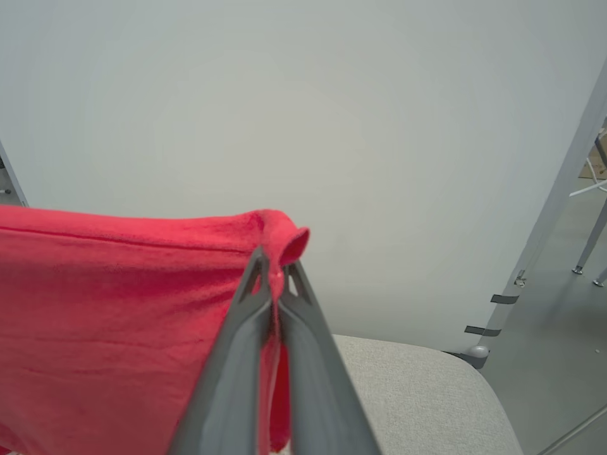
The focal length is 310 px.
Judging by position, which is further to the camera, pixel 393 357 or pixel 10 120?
pixel 10 120

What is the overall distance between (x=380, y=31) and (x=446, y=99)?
14.3cm

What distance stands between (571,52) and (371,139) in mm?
283

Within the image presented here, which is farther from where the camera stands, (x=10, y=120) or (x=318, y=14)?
(x=10, y=120)

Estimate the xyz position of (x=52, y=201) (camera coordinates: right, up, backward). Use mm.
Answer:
(-671, 70, -743)

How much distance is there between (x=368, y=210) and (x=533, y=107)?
28.8 centimetres

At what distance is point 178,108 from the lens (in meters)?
0.567

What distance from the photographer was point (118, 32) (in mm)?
511

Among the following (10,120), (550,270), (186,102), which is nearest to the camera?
(186,102)

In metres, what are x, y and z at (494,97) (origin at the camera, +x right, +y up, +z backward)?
(0.281, 0.194, -0.488)

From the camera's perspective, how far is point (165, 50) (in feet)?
1.700

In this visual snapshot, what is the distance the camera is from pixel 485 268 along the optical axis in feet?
2.077

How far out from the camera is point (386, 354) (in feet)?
1.726

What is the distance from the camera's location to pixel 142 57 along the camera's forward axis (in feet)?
1.735

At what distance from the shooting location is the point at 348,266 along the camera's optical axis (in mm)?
685

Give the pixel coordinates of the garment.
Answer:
(49, 303)

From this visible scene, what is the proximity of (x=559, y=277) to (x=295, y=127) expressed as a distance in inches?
59.75

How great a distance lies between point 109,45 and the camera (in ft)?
1.720
